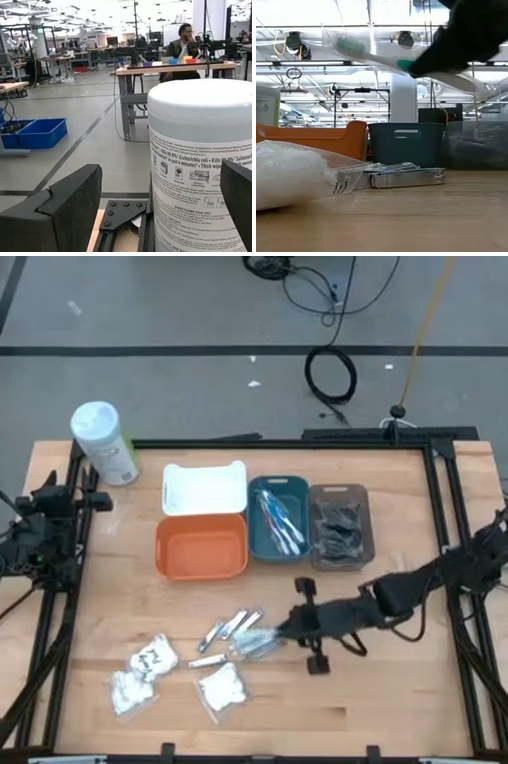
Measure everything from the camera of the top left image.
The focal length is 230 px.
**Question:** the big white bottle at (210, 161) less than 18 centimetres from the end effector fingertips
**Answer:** Yes

